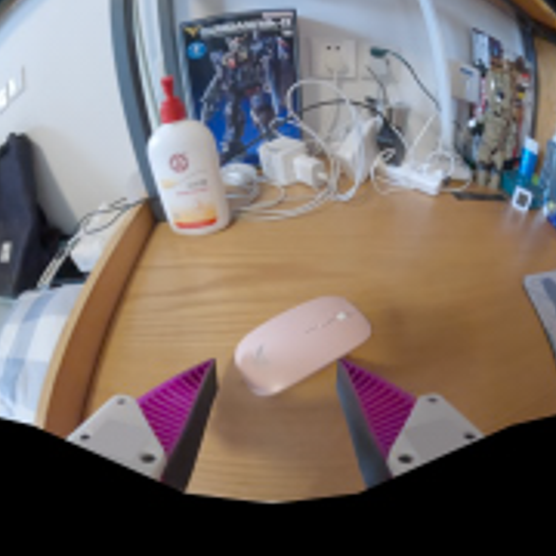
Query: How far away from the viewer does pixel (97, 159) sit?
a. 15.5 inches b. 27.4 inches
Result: b
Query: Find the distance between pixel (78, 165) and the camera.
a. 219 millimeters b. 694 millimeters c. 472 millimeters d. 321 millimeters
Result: b
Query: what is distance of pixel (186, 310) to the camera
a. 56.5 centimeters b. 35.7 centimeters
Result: b
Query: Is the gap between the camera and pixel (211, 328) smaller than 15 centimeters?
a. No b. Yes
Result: a
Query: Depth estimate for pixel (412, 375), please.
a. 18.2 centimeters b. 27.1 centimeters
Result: b
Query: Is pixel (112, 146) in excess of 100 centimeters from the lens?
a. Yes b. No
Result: b
